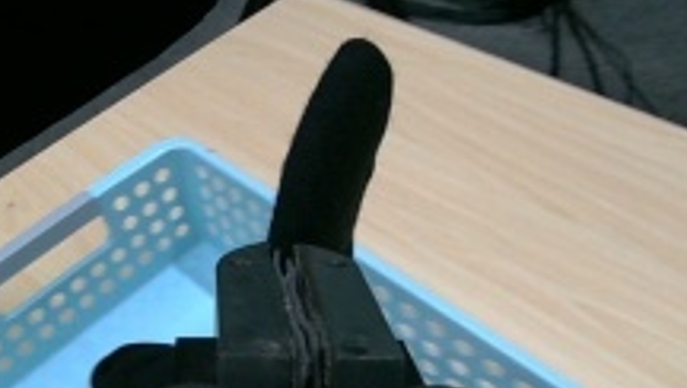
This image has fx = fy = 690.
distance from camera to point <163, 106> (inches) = 22.0
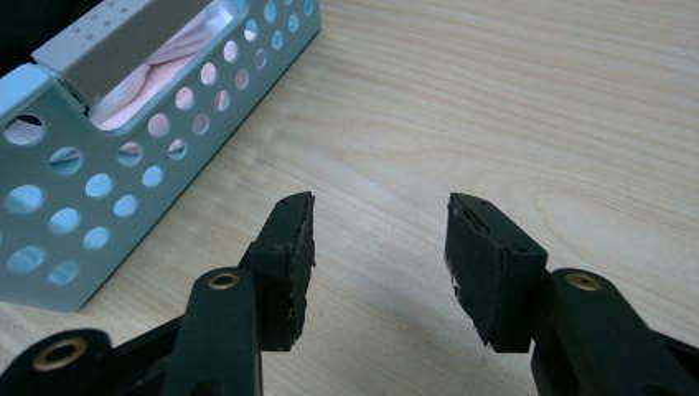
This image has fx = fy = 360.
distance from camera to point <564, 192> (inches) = 6.0
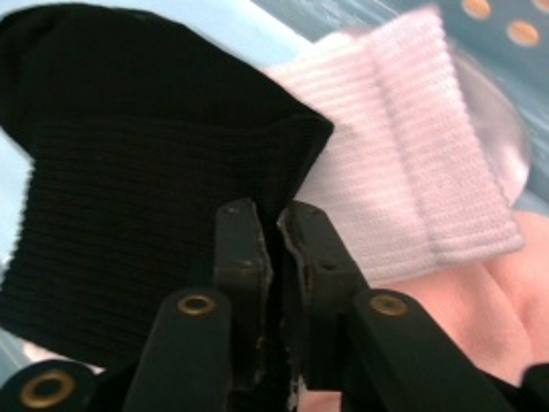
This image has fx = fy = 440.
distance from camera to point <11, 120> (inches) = 6.0
